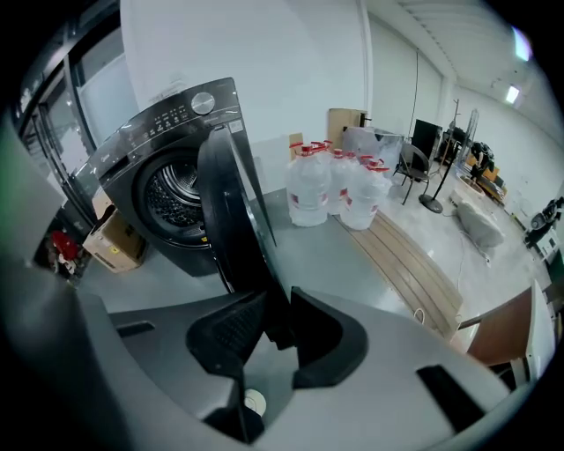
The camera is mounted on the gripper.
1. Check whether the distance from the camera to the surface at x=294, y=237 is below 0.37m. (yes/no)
no
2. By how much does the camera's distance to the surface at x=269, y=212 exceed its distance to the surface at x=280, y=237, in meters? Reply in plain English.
The surface at x=269, y=212 sits 0.196m further back.
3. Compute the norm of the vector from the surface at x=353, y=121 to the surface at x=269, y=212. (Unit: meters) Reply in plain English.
Looks like 1.451m.
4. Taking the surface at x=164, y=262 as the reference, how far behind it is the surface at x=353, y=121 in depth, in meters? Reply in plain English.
The gap is 0.364m.
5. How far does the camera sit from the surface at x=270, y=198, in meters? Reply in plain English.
Maybe 1.264m.
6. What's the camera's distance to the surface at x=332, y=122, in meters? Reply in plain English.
1.198m.
